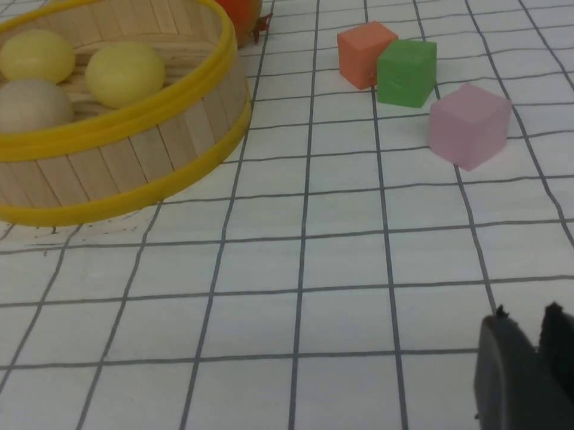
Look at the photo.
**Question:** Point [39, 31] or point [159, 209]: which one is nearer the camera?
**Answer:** Point [159, 209], it seems.

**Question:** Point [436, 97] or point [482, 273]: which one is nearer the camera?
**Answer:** Point [482, 273], it seems.

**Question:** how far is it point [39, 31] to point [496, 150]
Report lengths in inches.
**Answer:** About 14.1 in, straight-line.

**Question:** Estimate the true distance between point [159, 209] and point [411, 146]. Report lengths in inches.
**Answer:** I get 6.8 in.

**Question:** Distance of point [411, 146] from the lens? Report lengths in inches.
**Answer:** It's 14.4 in away.

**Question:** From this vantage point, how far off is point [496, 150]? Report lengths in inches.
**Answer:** About 13.5 in from the camera.

